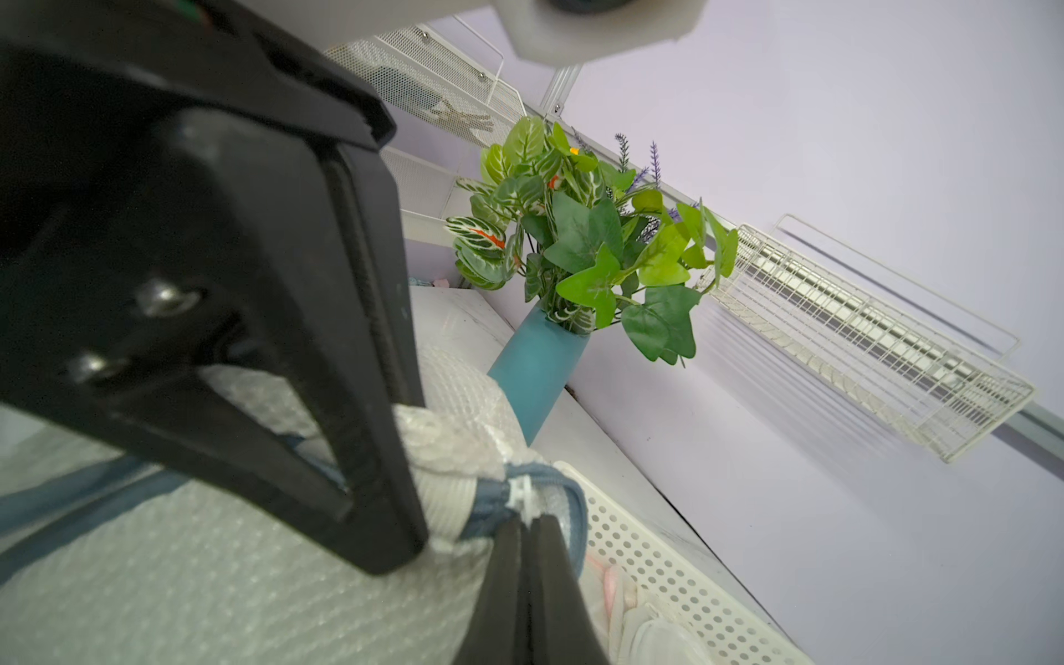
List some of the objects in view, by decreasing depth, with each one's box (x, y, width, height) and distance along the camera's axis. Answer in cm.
1. white wire basket: [712, 225, 323, 237], 42.3 cm
2. white perforated plastic basket: [555, 462, 257, 203], 41.4 cm
3. teal vase: [488, 306, 102, 140], 41.2 cm
4. green artificial plant: [447, 117, 291, 247], 29.5 cm

